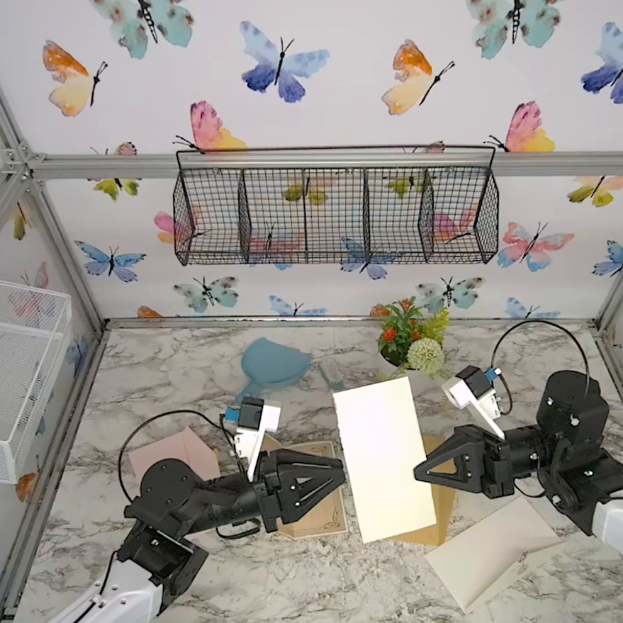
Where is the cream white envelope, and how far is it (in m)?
(468, 564), 0.882 m
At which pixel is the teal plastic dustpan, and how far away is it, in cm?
(266, 361), 116.6 cm
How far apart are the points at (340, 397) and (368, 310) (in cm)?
65.4
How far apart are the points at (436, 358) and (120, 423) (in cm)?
63.1
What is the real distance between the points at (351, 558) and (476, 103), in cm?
79.5
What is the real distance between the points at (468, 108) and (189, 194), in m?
0.510
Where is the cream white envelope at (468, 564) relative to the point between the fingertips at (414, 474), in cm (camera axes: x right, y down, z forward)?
12.8, 19.3, 23.8
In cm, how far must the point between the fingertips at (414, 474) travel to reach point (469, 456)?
6.8
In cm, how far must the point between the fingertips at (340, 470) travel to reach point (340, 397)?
8.7
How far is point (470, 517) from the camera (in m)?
0.935
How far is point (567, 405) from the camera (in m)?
0.586
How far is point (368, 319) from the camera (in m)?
1.272
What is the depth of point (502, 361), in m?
1.169
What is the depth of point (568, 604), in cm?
84.8
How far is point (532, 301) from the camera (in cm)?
123.9
